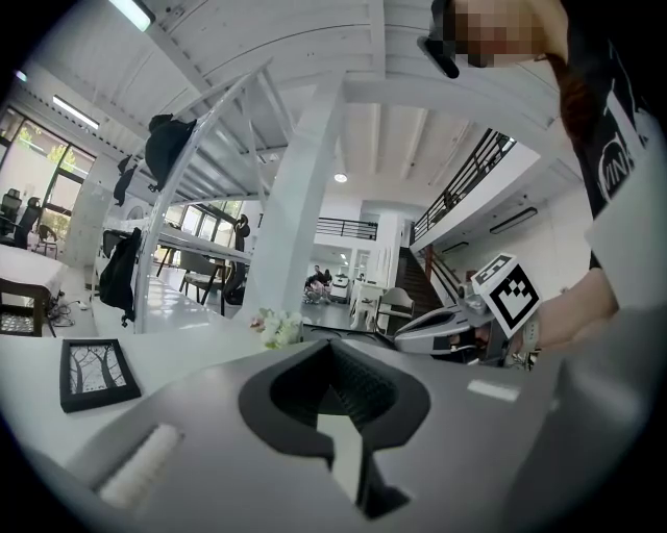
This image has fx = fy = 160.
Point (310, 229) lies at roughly 83 centimeters from the camera.
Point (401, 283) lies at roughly 248 centimeters from the camera.
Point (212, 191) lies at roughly 94 centimeters from the camera.
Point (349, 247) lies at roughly 593 centimeters from the camera.
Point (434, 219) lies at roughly 443 centimeters from the camera.
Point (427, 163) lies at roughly 495 centimeters from the camera.
